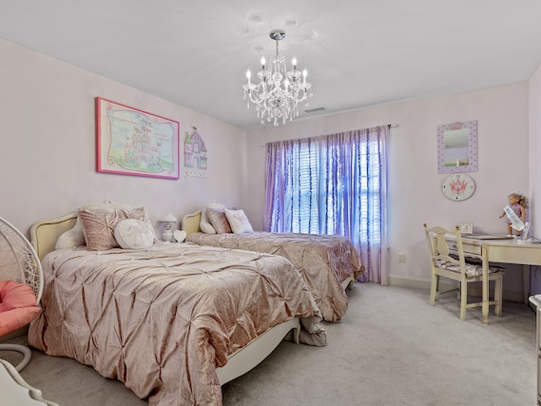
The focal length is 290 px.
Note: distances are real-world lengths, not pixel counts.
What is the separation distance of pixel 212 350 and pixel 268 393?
0.56 meters

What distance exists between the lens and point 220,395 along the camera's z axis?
1399 mm

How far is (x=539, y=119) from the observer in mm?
2848

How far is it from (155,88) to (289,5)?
2043mm

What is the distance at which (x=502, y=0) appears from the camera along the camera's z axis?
1.92 metres

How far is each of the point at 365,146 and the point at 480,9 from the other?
7.11 feet

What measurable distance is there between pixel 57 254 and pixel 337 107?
3.61m

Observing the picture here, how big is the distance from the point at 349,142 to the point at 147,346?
11.7 ft

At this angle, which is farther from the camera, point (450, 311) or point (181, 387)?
point (450, 311)

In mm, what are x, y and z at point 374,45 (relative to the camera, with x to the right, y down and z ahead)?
(870, -1324, 2464)

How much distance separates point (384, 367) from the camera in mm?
1990

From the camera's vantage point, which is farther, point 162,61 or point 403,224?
point 403,224

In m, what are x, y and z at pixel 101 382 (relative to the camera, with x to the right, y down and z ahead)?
(-1.05, 1.11, 1.83)

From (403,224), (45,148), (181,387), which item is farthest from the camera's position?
(403,224)

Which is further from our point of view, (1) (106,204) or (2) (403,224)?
(2) (403,224)

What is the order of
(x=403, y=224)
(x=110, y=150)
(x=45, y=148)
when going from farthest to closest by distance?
(x=403, y=224) → (x=110, y=150) → (x=45, y=148)

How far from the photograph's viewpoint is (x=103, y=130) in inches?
121

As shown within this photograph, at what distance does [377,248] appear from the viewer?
4008 millimetres

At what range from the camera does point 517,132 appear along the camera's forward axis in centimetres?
327

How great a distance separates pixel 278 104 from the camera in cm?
255

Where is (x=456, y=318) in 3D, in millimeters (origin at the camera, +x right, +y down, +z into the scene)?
(1779, 1098, 2800)

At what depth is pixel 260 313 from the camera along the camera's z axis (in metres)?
1.83

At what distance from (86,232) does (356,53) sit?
2.84m
